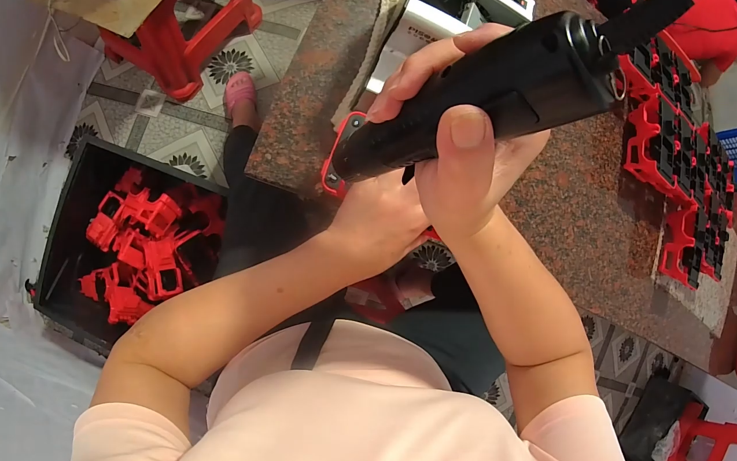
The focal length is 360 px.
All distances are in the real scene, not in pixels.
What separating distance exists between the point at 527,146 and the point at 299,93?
308mm

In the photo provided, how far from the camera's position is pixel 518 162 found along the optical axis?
0.15m

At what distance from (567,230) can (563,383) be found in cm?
29.0

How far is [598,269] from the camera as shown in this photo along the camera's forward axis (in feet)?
1.66

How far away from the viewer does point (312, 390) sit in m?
0.23

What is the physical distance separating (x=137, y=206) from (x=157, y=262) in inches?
5.61

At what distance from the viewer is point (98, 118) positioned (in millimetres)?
913

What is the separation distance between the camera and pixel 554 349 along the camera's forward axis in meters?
0.27

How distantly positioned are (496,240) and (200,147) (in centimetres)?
101.7

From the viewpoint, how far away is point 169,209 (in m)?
0.71

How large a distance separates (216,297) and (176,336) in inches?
1.90

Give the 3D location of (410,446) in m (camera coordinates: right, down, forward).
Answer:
(0.030, 0.136, 0.197)

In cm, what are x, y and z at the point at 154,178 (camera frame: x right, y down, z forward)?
(-55.8, -15.1, 81.3)

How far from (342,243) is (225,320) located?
4.68 inches

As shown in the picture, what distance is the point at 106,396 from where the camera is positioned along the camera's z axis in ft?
0.63

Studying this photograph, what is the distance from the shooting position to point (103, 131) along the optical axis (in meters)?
0.92

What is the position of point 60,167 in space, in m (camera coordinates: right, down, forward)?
(-1.040, -0.252, 0.871)

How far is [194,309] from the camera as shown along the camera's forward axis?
0.27 m
